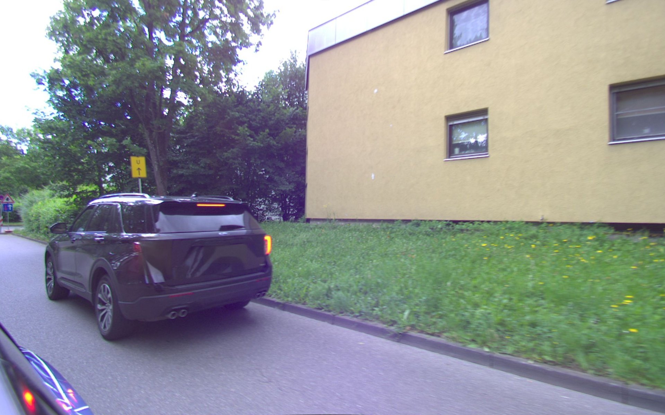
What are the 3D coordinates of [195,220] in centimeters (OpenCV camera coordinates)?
(-153, 16, 401)

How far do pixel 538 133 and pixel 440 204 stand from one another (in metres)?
2.60

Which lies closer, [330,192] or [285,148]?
[330,192]

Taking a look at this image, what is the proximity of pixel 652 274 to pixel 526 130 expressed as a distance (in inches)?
156

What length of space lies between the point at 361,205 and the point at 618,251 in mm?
6182

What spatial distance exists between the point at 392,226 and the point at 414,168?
5.50 feet

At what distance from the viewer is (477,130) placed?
8.50 meters

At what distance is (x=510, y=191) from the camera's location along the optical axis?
25.4 ft

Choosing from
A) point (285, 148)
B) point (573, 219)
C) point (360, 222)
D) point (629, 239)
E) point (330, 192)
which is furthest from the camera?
point (285, 148)

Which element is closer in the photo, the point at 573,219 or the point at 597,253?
the point at 597,253

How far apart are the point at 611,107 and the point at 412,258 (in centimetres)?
480

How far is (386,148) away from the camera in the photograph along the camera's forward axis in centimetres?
991

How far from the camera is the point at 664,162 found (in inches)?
240

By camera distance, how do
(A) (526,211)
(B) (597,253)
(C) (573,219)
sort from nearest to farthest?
(B) (597,253)
(C) (573,219)
(A) (526,211)

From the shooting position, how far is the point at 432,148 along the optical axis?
898cm

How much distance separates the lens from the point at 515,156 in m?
7.66

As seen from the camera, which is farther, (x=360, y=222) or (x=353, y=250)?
(x=360, y=222)

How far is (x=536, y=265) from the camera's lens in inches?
208

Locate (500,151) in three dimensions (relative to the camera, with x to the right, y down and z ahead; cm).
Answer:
(394, -122, 788)

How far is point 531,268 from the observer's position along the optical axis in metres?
5.23

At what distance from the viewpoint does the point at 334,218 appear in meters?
9.92

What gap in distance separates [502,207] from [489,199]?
0.33 metres

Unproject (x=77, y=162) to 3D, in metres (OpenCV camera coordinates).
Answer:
(-10.56, -1.80, 14.57)
